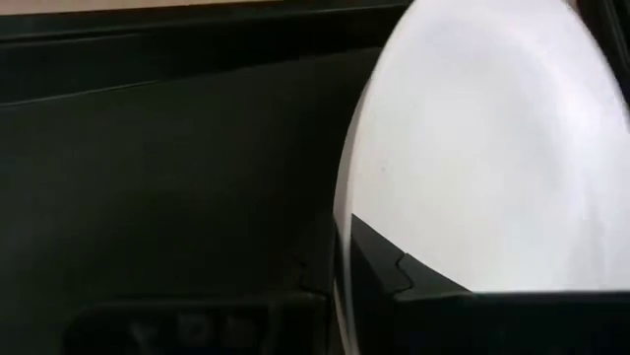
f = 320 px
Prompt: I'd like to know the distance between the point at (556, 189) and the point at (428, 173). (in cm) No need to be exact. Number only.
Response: 10

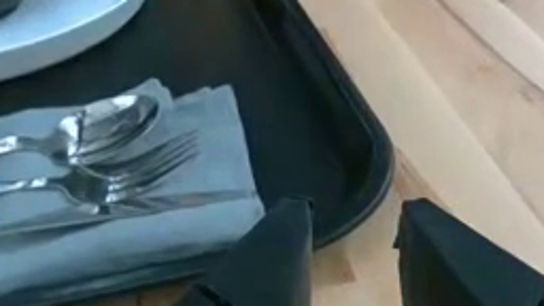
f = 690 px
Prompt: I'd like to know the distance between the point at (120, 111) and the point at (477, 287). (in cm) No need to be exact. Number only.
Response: 30

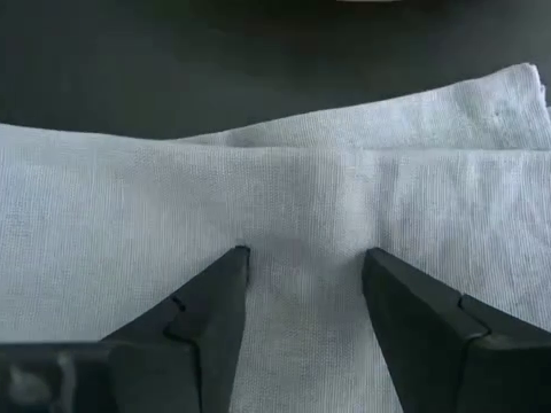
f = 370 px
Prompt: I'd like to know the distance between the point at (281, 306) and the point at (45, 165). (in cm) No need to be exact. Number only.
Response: 8

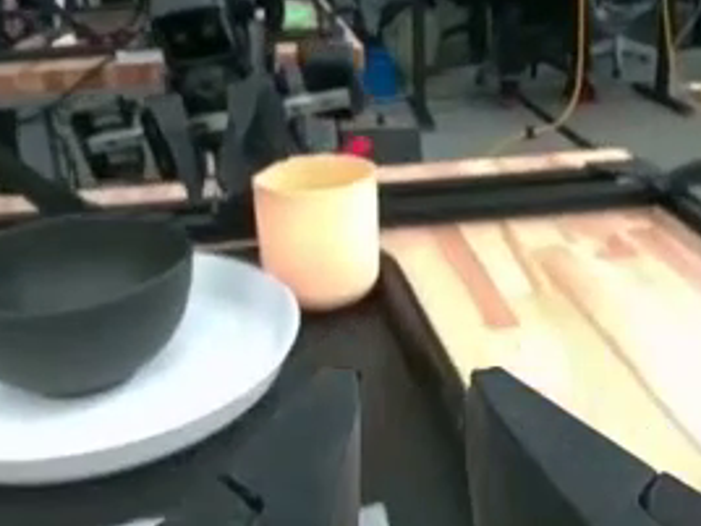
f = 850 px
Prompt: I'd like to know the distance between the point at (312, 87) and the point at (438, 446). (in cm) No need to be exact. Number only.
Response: 25

